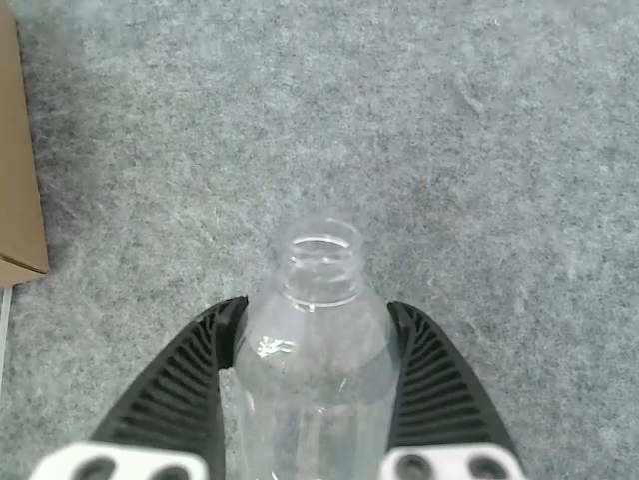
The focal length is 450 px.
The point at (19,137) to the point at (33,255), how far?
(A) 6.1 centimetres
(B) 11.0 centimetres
A
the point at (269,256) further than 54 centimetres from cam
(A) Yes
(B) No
B
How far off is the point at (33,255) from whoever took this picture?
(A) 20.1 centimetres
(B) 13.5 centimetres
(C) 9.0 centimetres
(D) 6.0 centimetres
A
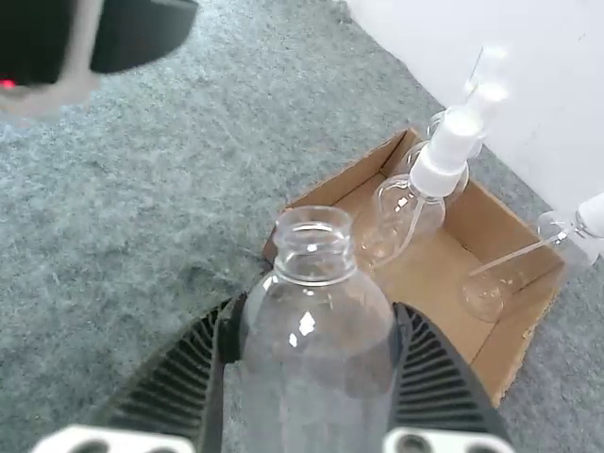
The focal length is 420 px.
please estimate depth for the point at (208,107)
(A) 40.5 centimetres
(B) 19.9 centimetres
A
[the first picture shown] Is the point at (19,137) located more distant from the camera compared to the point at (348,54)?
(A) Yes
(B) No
B
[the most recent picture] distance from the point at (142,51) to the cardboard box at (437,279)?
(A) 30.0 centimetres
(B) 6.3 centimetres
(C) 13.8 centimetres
A
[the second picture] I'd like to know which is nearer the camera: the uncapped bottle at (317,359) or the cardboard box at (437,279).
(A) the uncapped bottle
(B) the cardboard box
A
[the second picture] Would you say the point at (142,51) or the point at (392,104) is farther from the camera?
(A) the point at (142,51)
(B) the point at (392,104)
B
